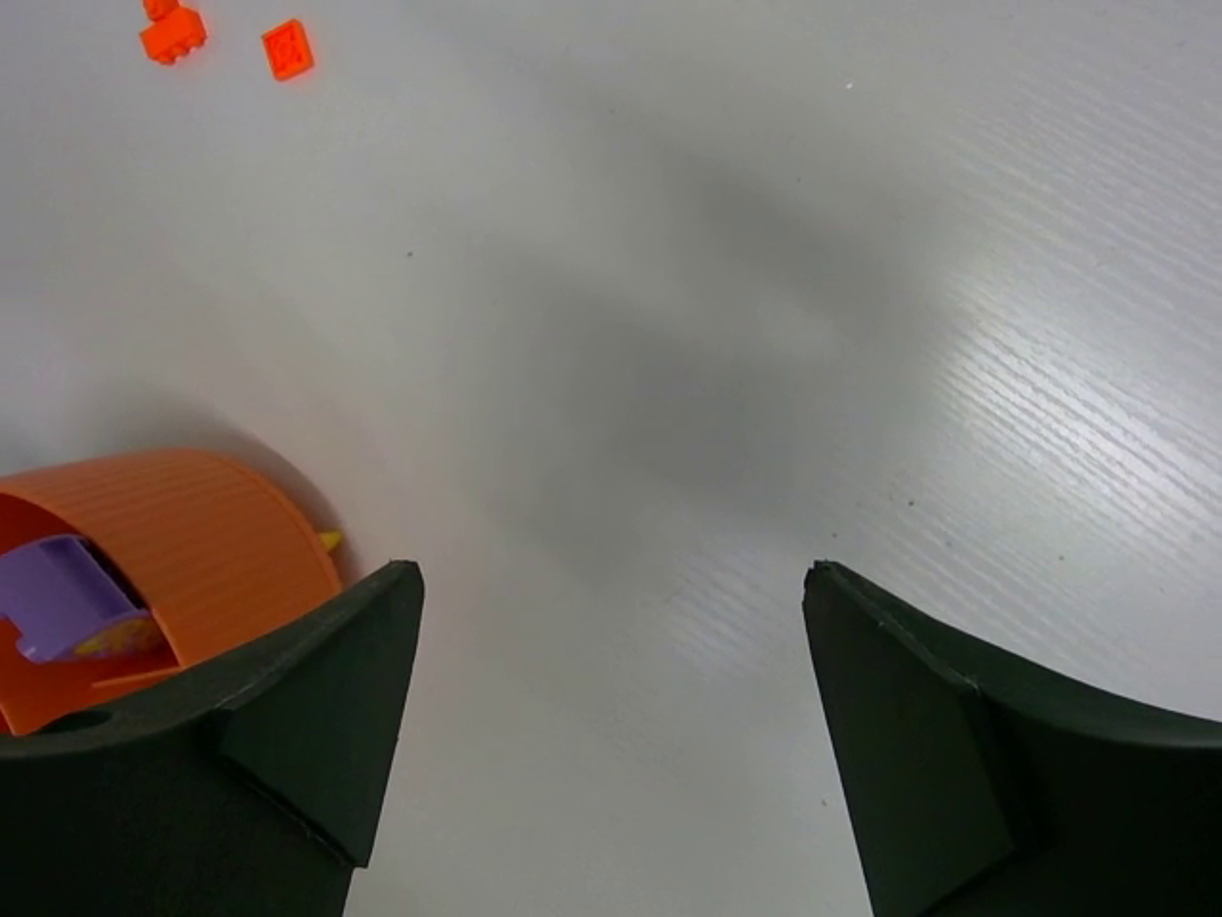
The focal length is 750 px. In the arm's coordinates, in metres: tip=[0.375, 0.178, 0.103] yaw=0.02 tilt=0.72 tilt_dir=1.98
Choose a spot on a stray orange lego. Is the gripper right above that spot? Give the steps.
Stray orange lego: at (291, 56)
Going straight down, the gripper lands at: (723, 463)
Offset right in the picture: about -0.162 m
Offset up in the picture: about 0.145 m
Picture right, in the arm's axes = (cos(yaw), sin(yaw)) = (cos(0.02), sin(0.02)) = (1.000, 0.020)
Picture up, in the arm's axes = (-sin(yaw), cos(yaw)) = (-0.020, 1.000)
Move = offset right * picture right + offset up * picture up = -0.162 * (1.000, 0.020) + 0.145 * (-0.020, 1.000) = (-0.165, 0.142) m
New position = tip + move = (0.375, 0.178) + (-0.165, 0.142) = (0.210, 0.320) m
Distance to move = sqrt((-0.165)^2 + 0.142^2) = 0.218 m
Lined up (within 0.02 m)? 0.218 >= 0.02, so no
